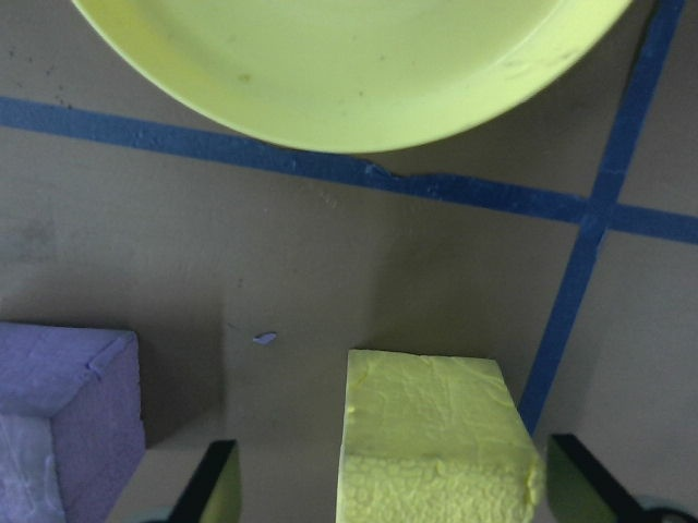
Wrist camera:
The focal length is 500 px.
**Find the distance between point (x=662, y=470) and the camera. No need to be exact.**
Around 22 centimeters.

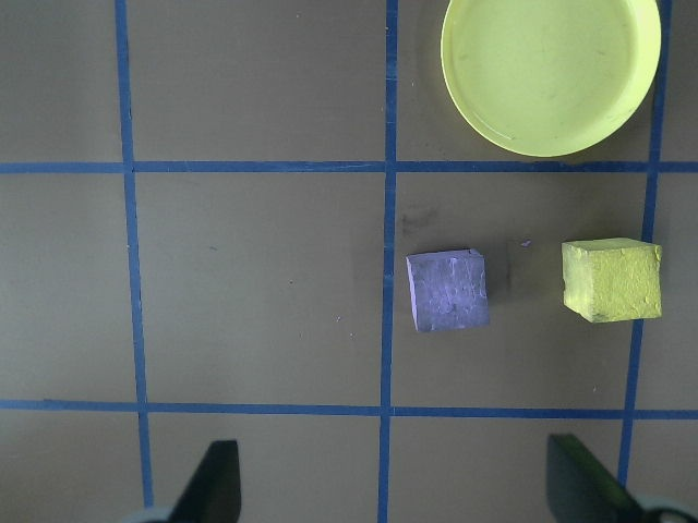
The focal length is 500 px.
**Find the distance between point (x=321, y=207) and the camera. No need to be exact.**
Around 47 centimeters.

